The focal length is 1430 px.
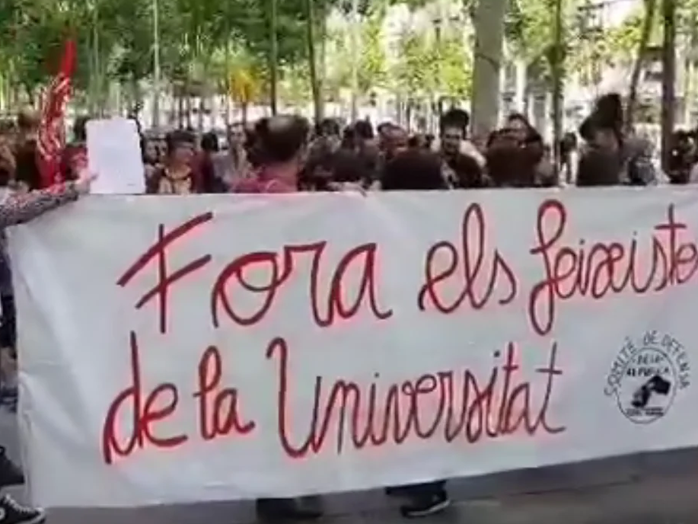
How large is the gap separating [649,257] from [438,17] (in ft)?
149

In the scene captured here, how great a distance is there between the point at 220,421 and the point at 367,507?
1.32 meters

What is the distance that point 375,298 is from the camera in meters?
5.37

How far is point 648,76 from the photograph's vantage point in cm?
4617

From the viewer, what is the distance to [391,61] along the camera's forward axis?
62785mm

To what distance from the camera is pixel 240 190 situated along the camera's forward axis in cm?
594

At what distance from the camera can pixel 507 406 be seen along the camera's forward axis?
569cm

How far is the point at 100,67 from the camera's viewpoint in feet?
164

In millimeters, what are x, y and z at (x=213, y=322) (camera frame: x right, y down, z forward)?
(-479, 214, 5045)

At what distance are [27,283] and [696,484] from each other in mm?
3379

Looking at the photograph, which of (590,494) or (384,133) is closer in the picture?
(590,494)

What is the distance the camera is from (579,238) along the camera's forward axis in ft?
19.0

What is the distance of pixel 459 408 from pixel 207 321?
44.9 inches

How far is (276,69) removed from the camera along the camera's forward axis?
110 ft

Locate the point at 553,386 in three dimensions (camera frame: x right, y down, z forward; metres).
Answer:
(0.82, 0.50, 5.78)

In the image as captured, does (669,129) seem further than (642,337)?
Yes

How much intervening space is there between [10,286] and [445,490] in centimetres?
215

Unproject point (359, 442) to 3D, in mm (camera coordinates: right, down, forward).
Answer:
(39, 674, 5373)

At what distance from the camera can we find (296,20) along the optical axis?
3448 centimetres

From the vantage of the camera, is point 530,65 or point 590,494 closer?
point 590,494

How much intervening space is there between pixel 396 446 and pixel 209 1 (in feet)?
97.4

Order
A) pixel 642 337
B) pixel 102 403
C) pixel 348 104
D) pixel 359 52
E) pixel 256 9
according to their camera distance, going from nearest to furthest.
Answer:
pixel 102 403
pixel 642 337
pixel 256 9
pixel 359 52
pixel 348 104

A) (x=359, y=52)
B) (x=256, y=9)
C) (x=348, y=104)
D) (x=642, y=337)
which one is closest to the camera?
(x=642, y=337)
